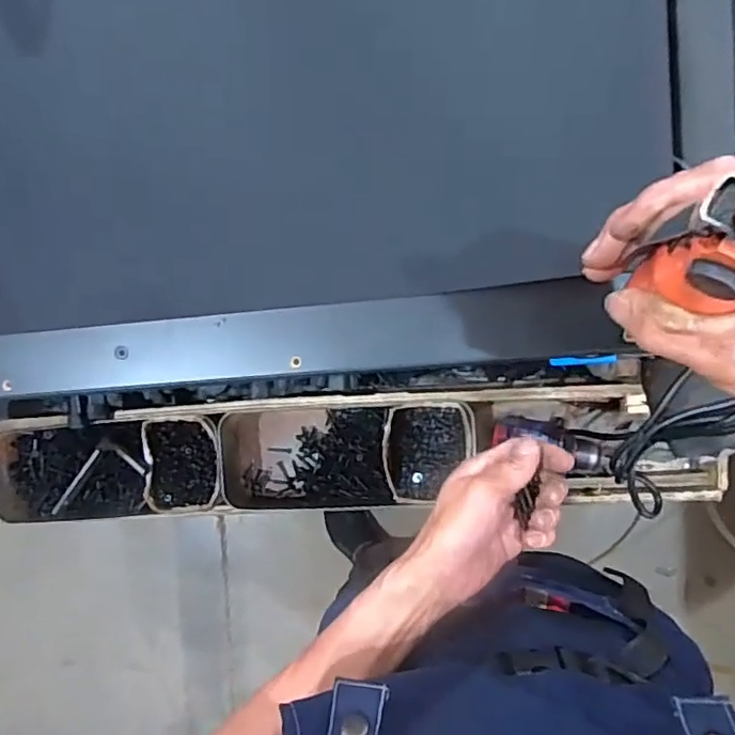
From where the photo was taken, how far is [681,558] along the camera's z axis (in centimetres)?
134.8

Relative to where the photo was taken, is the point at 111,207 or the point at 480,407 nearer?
the point at 111,207

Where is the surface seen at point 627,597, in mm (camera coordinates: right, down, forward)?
(241, 219, 590)

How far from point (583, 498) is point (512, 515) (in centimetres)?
37.5

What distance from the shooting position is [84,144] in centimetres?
58.6

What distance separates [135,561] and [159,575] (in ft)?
0.244

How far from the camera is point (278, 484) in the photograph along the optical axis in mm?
855

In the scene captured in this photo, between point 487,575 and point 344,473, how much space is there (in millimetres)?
377

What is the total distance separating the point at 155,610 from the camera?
146.7 cm

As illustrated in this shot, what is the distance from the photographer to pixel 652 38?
51.2 centimetres

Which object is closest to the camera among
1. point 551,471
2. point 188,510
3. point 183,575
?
point 551,471

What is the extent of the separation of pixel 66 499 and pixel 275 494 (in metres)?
0.276

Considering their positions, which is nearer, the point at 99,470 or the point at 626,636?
the point at 626,636

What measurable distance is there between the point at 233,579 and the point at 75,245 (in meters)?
1.039

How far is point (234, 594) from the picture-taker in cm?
142.2

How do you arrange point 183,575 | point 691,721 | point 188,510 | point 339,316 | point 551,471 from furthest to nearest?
point 183,575, point 188,510, point 339,316, point 551,471, point 691,721

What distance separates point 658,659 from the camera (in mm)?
453

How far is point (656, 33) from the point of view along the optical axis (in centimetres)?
51.1

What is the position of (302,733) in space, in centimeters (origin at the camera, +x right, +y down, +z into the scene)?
(-3.5, 20.0, 32.4)

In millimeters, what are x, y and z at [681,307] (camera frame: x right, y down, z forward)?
(137, -23, 296)

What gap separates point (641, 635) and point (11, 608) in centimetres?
191.9

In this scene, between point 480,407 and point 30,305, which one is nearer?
point 30,305

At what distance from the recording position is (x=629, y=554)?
137.9 cm
